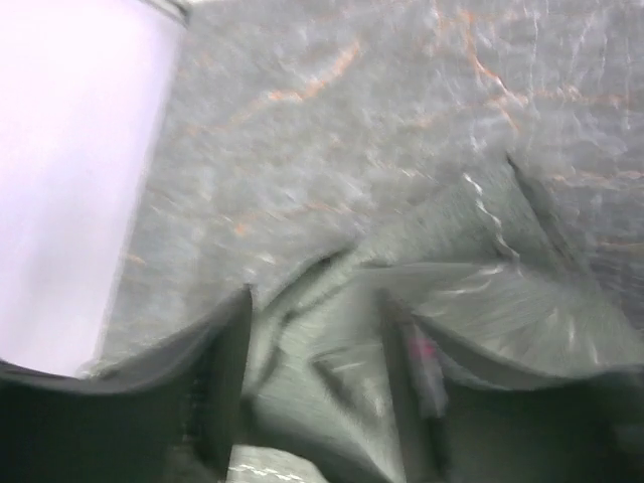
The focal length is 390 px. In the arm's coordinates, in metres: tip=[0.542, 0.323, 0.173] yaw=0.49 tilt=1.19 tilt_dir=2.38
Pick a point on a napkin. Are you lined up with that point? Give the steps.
Napkin: at (483, 303)
Where the gripper would land if it went straight down: (449, 307)
Offset right in the picture: about 0.022 m
Offset up in the picture: about 0.002 m
Picture right, in the arm's axes = (cos(yaw), sin(yaw)) = (cos(0.49), sin(0.49)) = (0.882, 0.471)
Picture up, in the arm's axes = (-sin(yaw), cos(yaw)) = (-0.471, 0.882)
Move = offset right * picture right + offset up * picture up = 0.022 * (0.882, 0.471) + 0.002 * (-0.471, 0.882) = (0.018, 0.012) m
Target = tip + move = (0.542, 0.323) + (0.018, 0.012) = (0.560, 0.335) m
Distance to move = sqrt(0.018^2 + 0.012^2) = 0.022 m
Lined up (within 0.02 m)? 0.022 >= 0.02, so no
